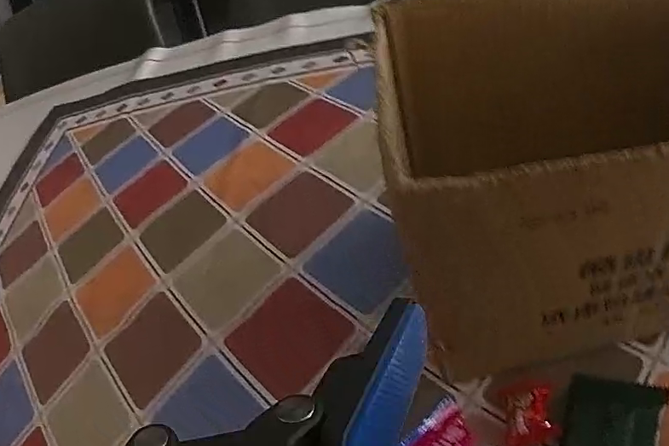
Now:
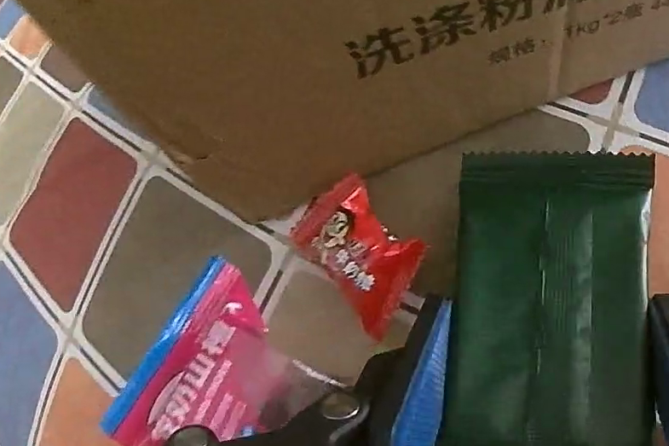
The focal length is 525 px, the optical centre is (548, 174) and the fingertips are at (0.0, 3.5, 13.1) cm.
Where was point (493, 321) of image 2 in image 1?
out of view
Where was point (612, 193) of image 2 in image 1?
[646, 403]
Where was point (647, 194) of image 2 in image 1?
[663, 407]
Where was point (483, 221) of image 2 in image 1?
[580, 405]
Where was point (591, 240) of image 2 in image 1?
[633, 422]
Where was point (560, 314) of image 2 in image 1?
out of view
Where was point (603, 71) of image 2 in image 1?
[655, 328]
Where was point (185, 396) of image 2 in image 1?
out of view
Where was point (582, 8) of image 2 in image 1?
[649, 303]
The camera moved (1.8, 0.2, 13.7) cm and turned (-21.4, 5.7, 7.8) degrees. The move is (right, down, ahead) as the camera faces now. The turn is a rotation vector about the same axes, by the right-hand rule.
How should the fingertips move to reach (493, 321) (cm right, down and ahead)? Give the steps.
Same point in image 1: out of view, so can't triangulate
Estimated depth: about 11.5 cm
Right of the camera = (x - centre x) * depth / focal length = (493 - 548) * 11.5 / 525 = -1.2 cm
Down from the camera = (y - centre y) * depth / focal length = (321 - 174) * 11.5 / 525 = 3.2 cm
Offset = (right, down, depth) - fingertips = (-1.2, 3.2, 11.5) - (0.0, 3.5, 13.1) = (-1.2, -0.3, -1.6) cm
Between the fingers? yes
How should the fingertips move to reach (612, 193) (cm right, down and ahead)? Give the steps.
Same point in image 1: (646, 403)
Lens distortion: too large to triangulate
Estimated depth: about 13.3 cm
Right of the camera = (x - centre x) * depth / focal length = (612 - 548) * 13.3 / 525 = 1.6 cm
Down from the camera = (y - centre y) * depth / focal length = (193 - 174) * 13.3 / 525 = 0.5 cm
Offset = (right, down, depth) - fingertips = (1.6, 0.5, 13.3) - (0.0, 3.5, 13.1) = (1.6, -3.0, 0.2) cm
Between the fingers? no
